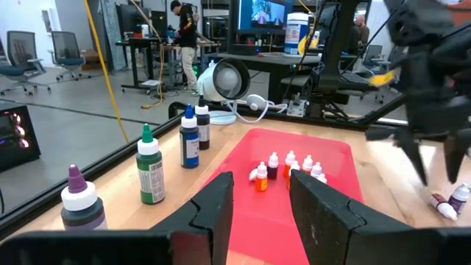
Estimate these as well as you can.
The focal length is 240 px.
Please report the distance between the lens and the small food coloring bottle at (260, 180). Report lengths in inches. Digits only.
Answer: 15
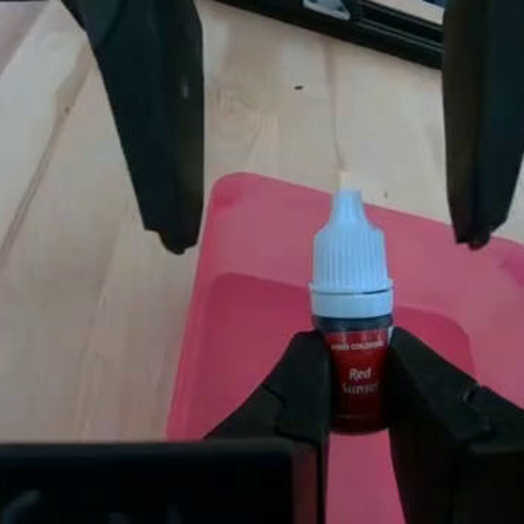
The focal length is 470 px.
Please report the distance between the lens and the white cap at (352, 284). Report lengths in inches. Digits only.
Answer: 4
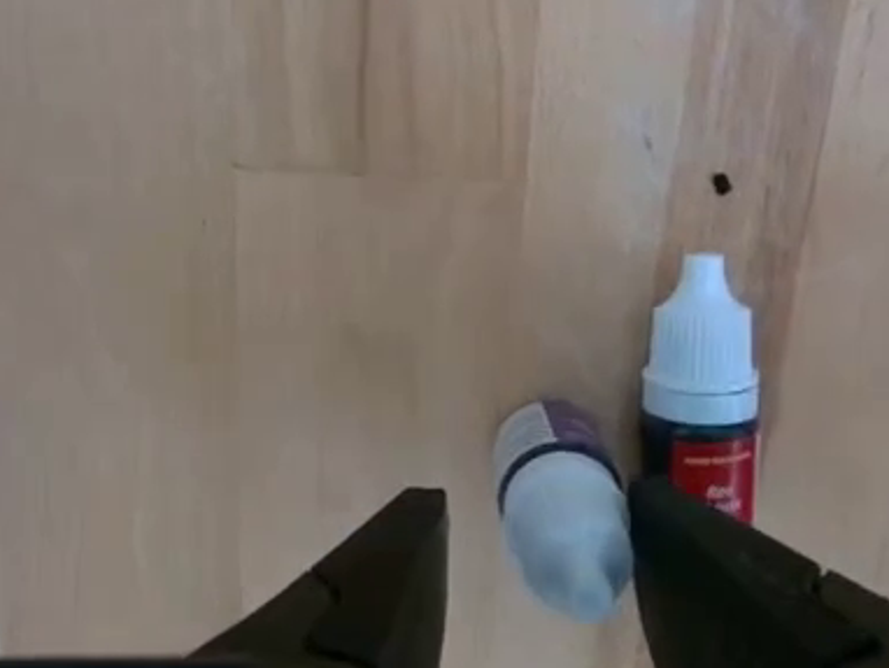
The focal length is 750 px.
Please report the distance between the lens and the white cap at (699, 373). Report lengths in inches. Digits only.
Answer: 5
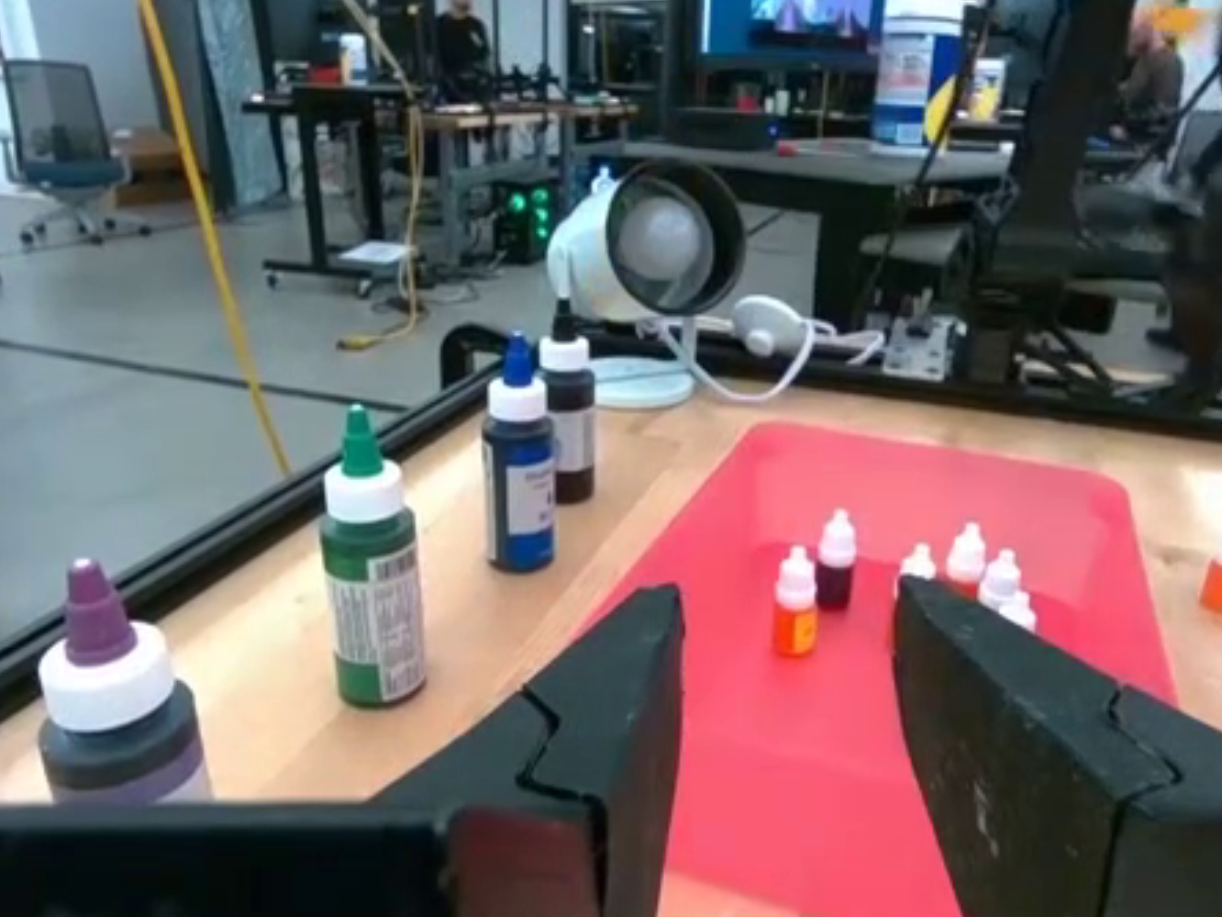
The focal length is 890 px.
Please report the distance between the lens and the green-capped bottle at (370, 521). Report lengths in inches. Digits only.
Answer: 13
